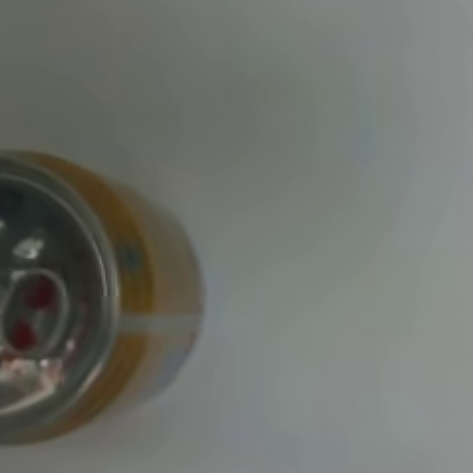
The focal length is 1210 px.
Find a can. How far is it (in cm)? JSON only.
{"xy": [24, 295], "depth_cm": 24.6}
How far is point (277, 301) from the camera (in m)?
0.329
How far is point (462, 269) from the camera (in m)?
0.323
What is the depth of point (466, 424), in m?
0.320
